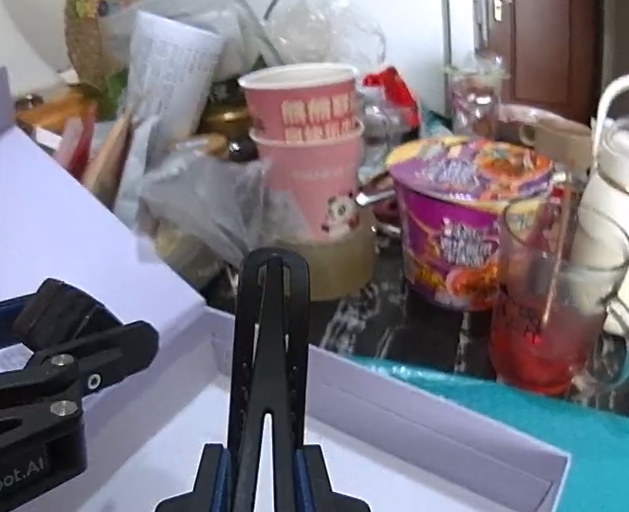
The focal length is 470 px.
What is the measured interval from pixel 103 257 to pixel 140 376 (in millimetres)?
79

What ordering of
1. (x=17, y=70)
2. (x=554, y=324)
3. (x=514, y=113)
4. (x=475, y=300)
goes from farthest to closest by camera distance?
(x=514, y=113), (x=17, y=70), (x=475, y=300), (x=554, y=324)

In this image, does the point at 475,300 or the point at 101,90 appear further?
the point at 101,90

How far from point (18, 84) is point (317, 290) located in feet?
1.352

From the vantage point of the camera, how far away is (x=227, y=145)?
43.2 centimetres

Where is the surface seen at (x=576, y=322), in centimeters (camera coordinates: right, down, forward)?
(15.3, 3.3, 24.4)

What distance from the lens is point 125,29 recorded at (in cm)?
48.4

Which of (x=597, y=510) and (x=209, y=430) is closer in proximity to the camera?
(x=597, y=510)

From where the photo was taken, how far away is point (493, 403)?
0.267 m

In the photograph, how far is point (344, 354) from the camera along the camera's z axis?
1.094 ft

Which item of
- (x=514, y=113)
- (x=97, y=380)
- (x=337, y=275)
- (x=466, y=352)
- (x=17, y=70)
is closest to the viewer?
(x=97, y=380)

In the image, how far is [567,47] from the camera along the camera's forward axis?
2984mm

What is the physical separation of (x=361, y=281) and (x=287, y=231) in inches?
3.12

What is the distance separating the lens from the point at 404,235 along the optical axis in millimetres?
373

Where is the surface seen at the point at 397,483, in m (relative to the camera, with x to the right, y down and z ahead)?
(0.046, 0.117, 0.225)

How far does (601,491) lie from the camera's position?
0.204 metres

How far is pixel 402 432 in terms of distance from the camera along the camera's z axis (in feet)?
0.748

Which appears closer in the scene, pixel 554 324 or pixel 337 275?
pixel 554 324

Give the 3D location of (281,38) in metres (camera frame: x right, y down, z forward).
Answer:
(-0.034, -0.276, 0.553)

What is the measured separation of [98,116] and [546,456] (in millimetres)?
562

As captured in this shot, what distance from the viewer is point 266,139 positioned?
33.8 centimetres

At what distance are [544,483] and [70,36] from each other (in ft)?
1.919

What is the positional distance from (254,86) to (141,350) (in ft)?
0.733
